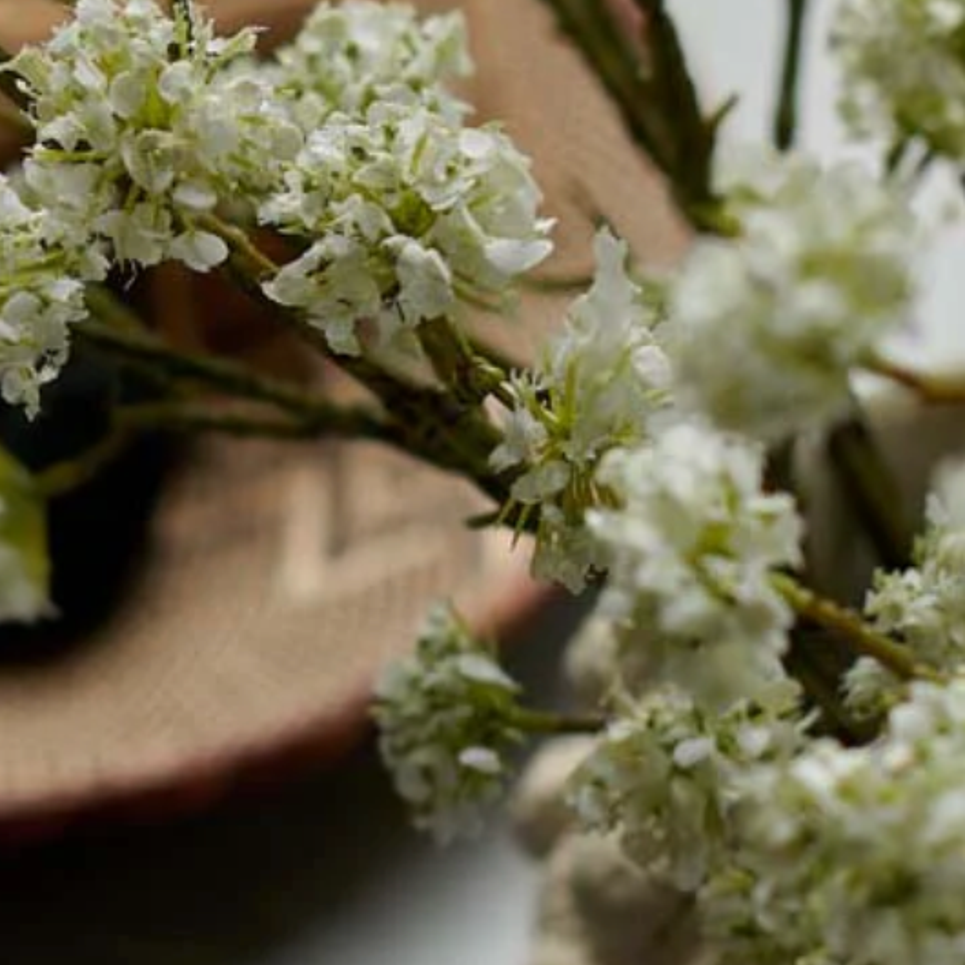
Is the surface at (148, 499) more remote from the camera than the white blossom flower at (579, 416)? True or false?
True.
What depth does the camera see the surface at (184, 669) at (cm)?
Approximately 140.0 cm.
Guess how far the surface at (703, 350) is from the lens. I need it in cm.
Approximately 72.2 cm.
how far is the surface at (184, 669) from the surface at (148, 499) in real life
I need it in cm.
Approximately 5.1 cm.
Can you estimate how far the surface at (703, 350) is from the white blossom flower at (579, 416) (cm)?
Approximately 9.3 cm.
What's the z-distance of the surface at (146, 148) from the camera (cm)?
Approximately 80.4 cm.
